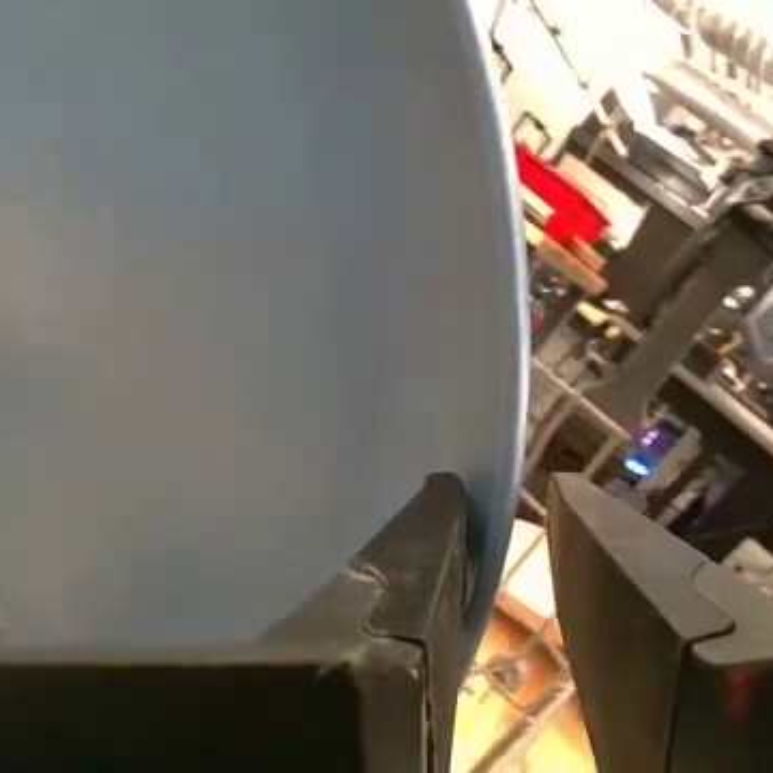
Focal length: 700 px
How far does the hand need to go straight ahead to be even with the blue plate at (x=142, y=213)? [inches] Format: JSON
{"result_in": 2.3}
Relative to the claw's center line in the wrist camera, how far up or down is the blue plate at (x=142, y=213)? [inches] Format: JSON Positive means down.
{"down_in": -1.6}
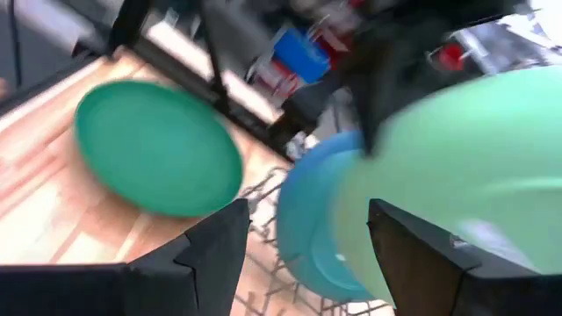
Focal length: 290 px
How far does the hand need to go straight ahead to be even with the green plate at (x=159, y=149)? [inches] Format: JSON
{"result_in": 12.8}
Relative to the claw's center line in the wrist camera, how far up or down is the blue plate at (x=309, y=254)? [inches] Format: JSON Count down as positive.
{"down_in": 6.9}
